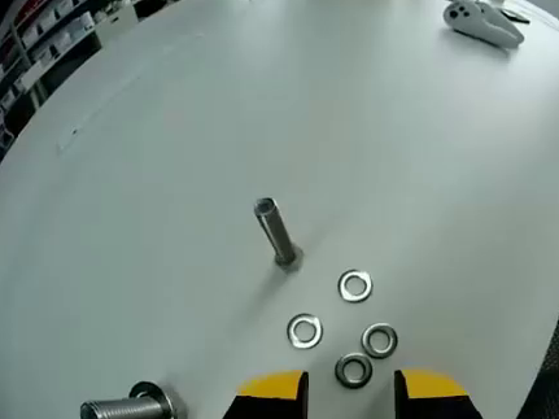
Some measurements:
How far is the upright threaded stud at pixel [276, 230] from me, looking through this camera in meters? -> The upright threaded stud at pixel [276, 230] sits about 0.123 metres away.
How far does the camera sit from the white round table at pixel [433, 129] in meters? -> 0.199 metres or so.
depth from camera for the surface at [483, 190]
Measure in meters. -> 0.162 metres.
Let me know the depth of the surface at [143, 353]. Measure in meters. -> Approximately 0.151 metres.
